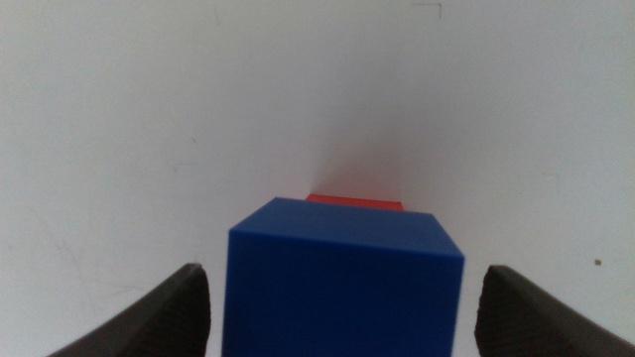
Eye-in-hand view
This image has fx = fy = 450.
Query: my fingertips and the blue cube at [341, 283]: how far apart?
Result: 2.0 centimeters
